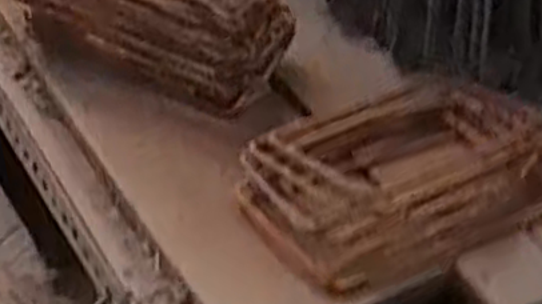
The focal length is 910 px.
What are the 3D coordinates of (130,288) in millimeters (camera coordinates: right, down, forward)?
(-88, 86, 567)

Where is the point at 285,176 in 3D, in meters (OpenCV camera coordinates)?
(0.010, 0.017, 0.637)

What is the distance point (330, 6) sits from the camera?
32.32 inches

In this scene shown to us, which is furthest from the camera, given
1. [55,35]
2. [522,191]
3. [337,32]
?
[337,32]

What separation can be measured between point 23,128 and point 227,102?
0.523 ft

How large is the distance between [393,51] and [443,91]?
0.294 feet

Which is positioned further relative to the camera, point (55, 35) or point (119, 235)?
point (55, 35)

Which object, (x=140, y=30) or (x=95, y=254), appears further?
(x=140, y=30)

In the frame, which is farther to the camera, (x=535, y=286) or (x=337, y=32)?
(x=337, y=32)

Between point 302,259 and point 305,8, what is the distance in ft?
1.12

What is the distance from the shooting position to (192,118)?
2.281 ft

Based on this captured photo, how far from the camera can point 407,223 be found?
59.3 centimetres

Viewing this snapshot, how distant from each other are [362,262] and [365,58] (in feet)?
0.89

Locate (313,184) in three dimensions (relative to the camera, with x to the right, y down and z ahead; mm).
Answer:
(29, 23, 638)

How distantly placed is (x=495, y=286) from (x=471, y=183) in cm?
7.6

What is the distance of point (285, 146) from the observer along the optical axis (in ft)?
2.06

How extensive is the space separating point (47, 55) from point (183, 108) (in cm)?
13.0

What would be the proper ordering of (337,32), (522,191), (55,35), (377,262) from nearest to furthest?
1. (377,262)
2. (522,191)
3. (55,35)
4. (337,32)

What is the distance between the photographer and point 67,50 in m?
0.73

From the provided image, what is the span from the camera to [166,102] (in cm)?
71.2

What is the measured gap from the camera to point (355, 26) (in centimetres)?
81.0

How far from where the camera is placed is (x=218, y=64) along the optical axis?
701 millimetres

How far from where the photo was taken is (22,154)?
0.70 meters
